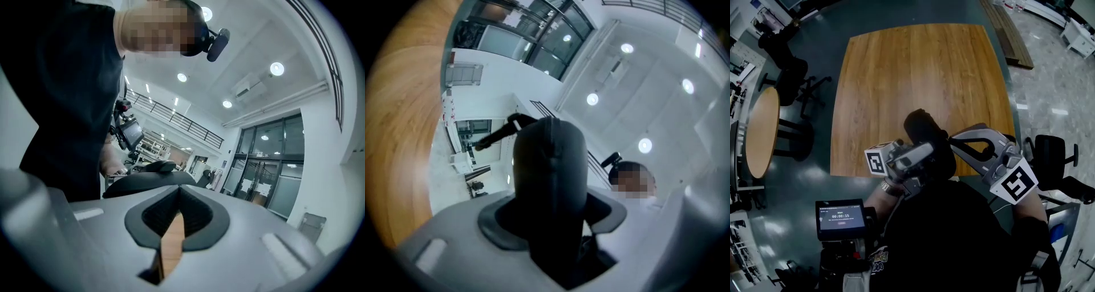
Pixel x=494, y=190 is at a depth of 3.75 m.
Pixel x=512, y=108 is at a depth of 3.03 m.
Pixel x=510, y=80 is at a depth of 2.26 m.
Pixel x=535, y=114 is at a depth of 2.26 m.
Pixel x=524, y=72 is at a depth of 2.34 m.
